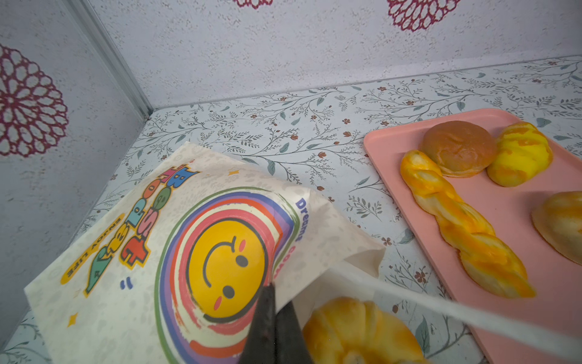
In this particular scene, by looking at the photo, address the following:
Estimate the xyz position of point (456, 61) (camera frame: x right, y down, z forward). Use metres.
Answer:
(0.463, -0.283, 0.518)

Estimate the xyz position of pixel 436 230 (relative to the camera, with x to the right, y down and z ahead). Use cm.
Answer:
(21.6, 6.2, 27.1)

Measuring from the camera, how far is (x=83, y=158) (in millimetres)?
444

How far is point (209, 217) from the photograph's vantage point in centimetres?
13.2

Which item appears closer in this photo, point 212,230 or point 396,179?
point 212,230

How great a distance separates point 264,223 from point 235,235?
0.056 feet

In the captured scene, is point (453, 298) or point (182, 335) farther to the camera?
point (453, 298)

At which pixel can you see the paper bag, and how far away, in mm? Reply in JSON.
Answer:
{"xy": [164, 252], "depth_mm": 133}

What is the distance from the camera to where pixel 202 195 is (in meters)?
0.153

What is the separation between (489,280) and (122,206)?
0.377m

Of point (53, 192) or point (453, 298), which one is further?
point (53, 192)

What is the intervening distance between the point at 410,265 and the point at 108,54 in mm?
728

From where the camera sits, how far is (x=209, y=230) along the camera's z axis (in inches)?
4.92

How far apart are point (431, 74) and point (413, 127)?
21.7 centimetres

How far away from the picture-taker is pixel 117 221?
180mm

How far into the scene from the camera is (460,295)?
22.6 cm

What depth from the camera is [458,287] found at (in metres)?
0.231

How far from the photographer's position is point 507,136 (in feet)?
1.023
